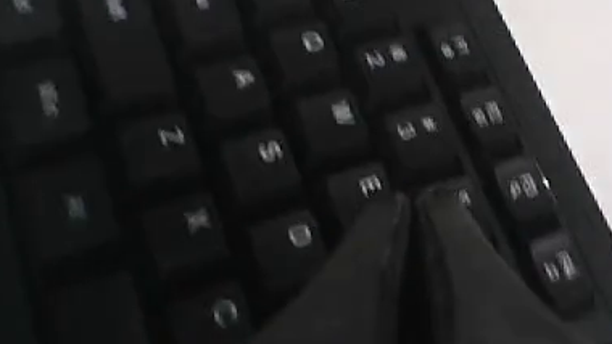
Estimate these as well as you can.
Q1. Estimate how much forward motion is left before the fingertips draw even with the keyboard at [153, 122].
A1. Still 5.6 cm.

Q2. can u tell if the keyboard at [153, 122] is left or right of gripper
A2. Left for the keyboard at [153, 122].

